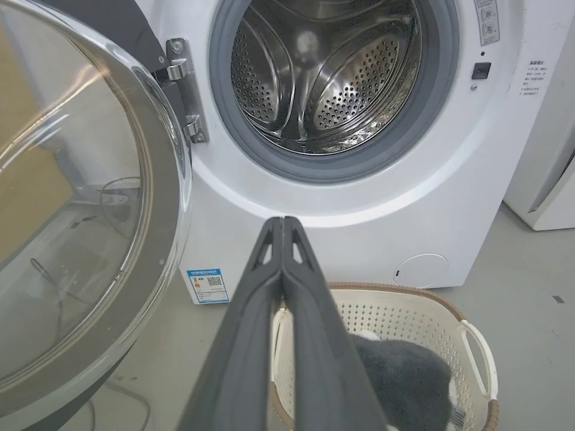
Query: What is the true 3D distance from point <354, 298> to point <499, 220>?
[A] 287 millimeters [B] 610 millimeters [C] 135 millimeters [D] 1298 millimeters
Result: B
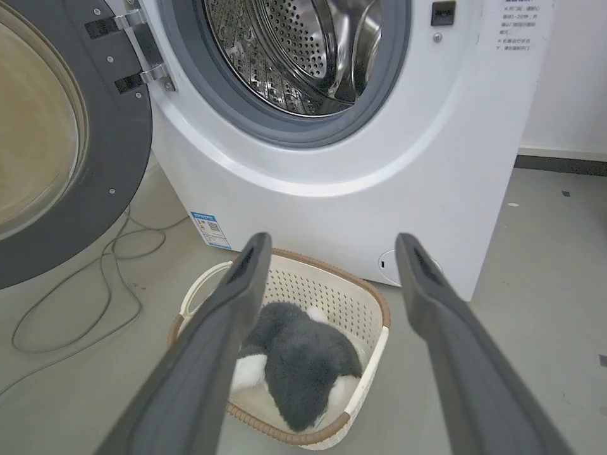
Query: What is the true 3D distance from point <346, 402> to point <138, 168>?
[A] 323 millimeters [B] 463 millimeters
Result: B
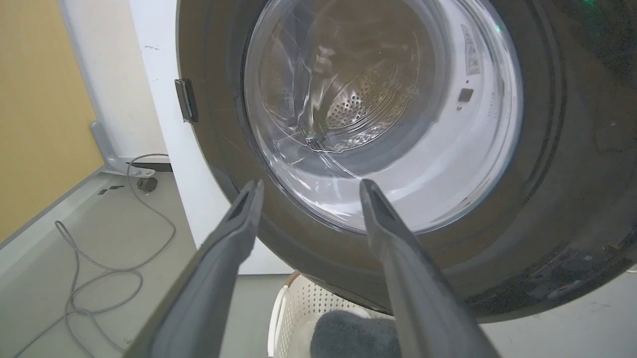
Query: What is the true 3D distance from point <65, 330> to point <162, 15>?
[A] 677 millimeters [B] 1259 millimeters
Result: A
